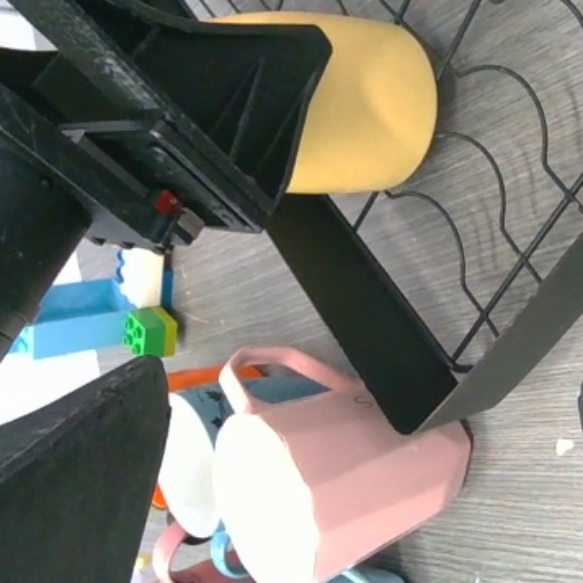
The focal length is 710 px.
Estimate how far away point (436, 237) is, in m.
0.353
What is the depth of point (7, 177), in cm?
20.0
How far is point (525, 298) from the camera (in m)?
0.314
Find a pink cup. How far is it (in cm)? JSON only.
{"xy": [330, 482], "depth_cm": 29.5}
